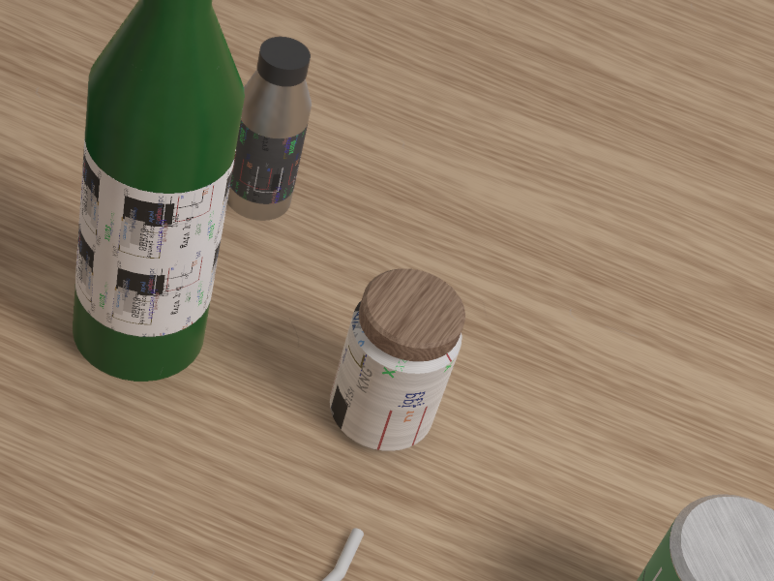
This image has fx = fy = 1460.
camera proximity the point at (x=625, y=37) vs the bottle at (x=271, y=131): the bottle at (x=271, y=131)
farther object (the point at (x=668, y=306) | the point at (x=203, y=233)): the point at (x=668, y=306)
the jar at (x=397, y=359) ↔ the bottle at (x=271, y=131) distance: 18.4 centimeters
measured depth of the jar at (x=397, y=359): 76.6 centimeters
